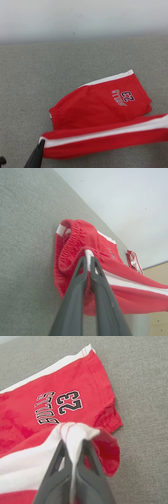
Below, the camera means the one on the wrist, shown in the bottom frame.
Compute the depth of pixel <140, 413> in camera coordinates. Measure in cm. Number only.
24.7
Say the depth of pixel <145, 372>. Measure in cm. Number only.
27.5
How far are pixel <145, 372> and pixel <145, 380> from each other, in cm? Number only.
1.3
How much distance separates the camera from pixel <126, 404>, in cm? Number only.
25.9
